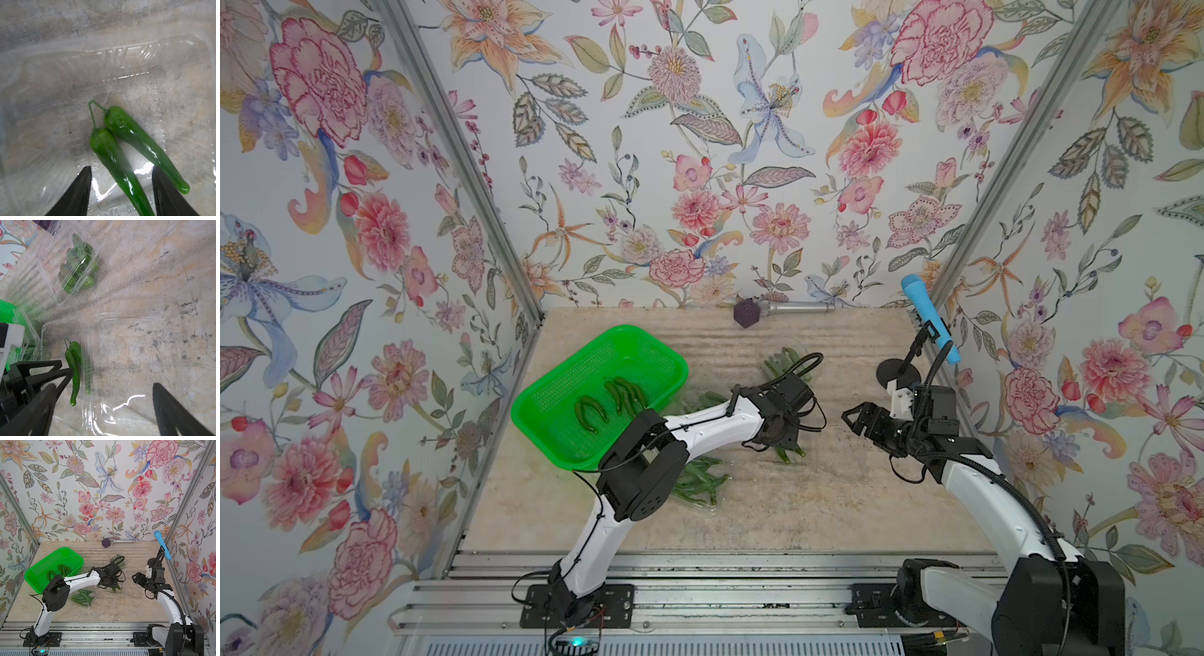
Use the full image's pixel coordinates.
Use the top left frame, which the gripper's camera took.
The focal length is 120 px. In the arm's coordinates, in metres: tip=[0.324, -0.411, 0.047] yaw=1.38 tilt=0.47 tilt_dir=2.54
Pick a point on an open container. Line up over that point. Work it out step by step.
Open container: pixel (213, 93)
Where the gripper would land: (121, 169)
Offset right in the image ~ 0.114 m
Offset up in the image ~ 0.062 m
Image right, in the arm's axes = (cos(yaw), sin(yaw)) = (cos(1.38), sin(1.38)) = (0.190, 0.982)
Image up, in the arm's axes = (-sin(yaw), cos(yaw)) = (-0.982, 0.190)
Move = offset right * image right + offset up * image up = 0.114 * (0.190, 0.982) + 0.062 * (-0.982, 0.190) = (-0.039, 0.124) m
Goal = tip + move = (0.324, -0.411) + (-0.039, 0.124) = (0.285, -0.287) m
Length of the move = sqrt((-0.039)**2 + 0.124**2) = 0.130 m
Already lined up (within 0.02 m)? 0.130 >= 0.02, so no
